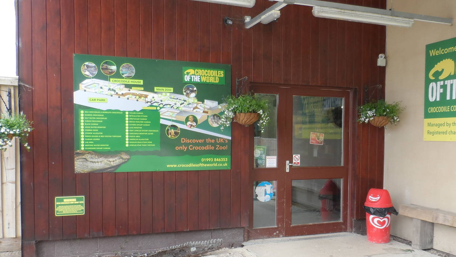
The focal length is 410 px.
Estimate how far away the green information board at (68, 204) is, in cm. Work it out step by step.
Opposite edges: (54, 206), (85, 205)
Real size ≈ 34.2 cm
Size in pixels = √((85 - 54)² + (206 - 205)²) = 31 px
Depth = focal length × real size / size in pixels = 410 × 34.2 / 31 = 452.3 cm
